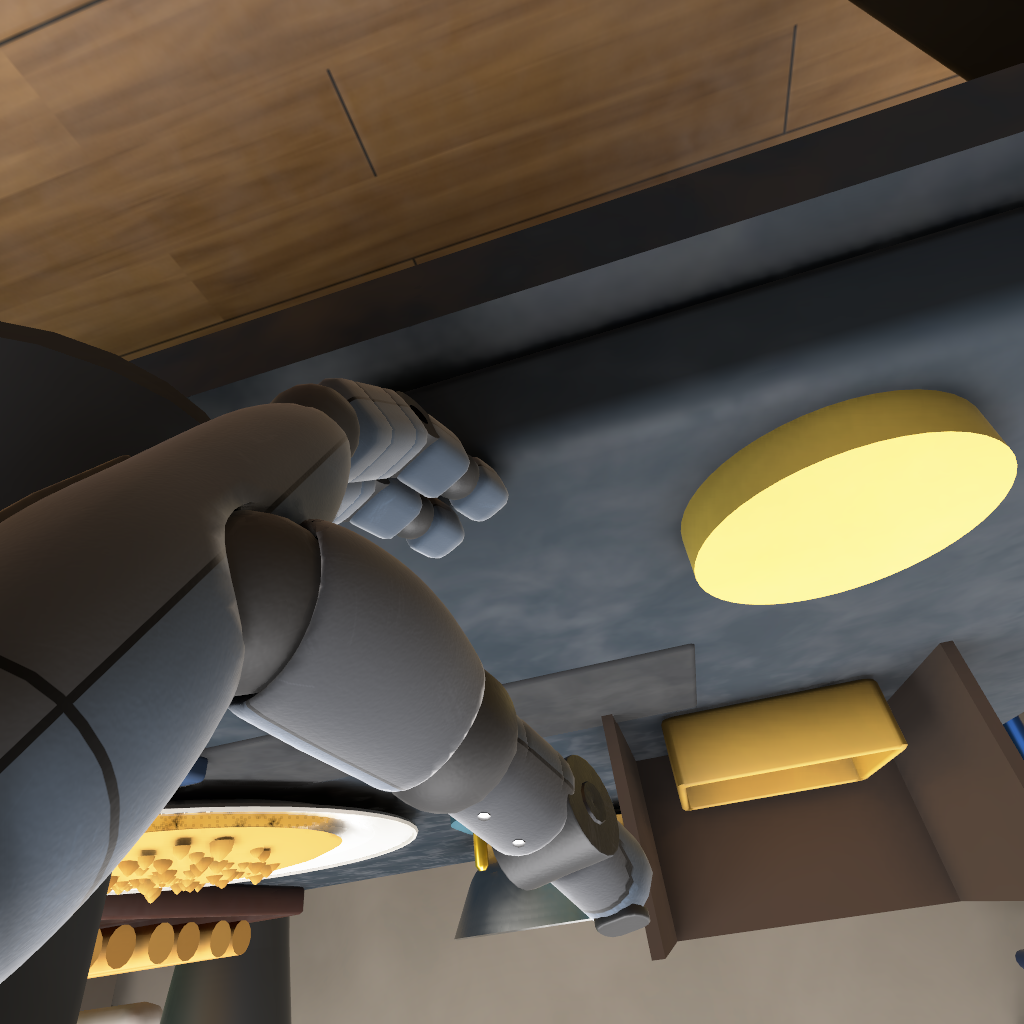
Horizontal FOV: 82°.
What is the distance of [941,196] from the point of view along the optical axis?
18.6cm

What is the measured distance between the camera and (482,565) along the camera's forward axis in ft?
0.78

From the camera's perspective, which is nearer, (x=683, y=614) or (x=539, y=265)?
(x=539, y=265)

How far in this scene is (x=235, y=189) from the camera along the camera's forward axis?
80.9cm

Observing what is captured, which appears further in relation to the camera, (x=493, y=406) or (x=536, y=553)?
(x=536, y=553)

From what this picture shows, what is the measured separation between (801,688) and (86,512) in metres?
0.48

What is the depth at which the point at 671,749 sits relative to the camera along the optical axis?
17.34 inches

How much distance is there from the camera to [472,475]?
17.2 centimetres

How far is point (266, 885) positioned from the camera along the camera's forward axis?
1.05m

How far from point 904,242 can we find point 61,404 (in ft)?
0.79

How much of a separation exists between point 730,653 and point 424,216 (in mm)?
778

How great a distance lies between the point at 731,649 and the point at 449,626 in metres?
0.31

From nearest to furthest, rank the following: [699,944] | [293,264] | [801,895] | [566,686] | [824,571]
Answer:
[824,571] < [566,686] < [801,895] < [293,264] < [699,944]

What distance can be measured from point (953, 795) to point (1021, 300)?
1.365ft

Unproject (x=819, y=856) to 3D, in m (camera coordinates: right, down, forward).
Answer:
(0.263, 0.294, 0.503)

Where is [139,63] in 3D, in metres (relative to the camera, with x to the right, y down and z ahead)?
(-0.435, -0.523, 0.686)

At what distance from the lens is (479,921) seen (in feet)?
2.42

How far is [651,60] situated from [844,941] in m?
2.06

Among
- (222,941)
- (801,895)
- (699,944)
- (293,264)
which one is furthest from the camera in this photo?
(699,944)

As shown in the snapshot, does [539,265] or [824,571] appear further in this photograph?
[824,571]

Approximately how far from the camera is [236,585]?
0.214 feet

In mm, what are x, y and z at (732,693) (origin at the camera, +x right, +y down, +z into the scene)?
(161, 133, 431)

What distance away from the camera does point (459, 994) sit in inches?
69.12
